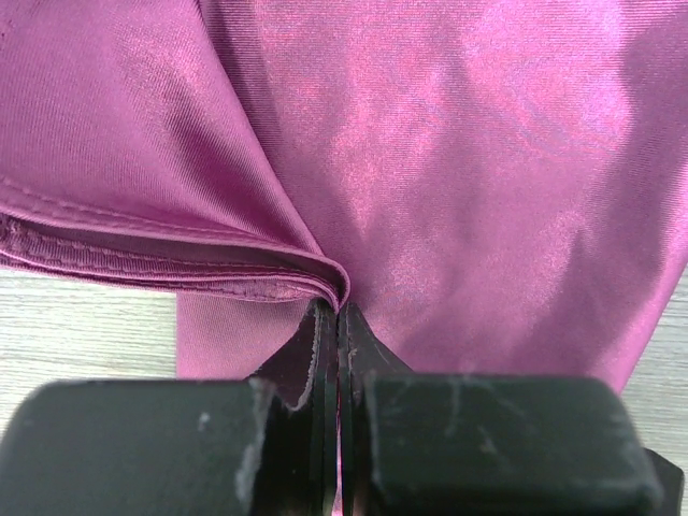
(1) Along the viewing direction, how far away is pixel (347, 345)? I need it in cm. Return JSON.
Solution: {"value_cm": 10.3}
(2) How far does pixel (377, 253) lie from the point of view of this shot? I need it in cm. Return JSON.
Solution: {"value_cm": 14.9}
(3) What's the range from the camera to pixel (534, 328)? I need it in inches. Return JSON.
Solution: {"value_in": 6.3}
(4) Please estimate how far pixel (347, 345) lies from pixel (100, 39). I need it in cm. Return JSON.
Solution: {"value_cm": 11.4}
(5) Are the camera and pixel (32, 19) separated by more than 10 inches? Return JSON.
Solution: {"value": false}
